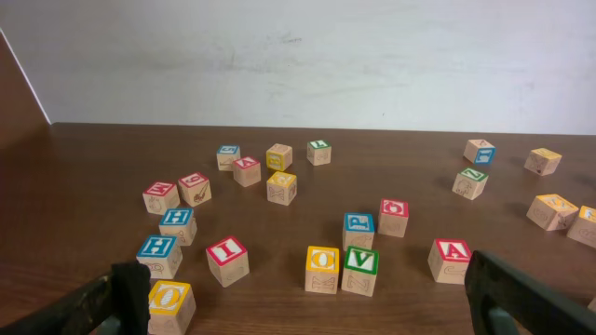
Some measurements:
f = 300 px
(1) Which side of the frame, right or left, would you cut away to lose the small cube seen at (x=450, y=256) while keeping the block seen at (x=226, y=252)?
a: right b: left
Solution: a
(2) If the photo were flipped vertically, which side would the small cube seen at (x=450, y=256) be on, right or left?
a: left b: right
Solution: b
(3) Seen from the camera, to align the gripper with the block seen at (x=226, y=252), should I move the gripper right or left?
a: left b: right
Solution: a
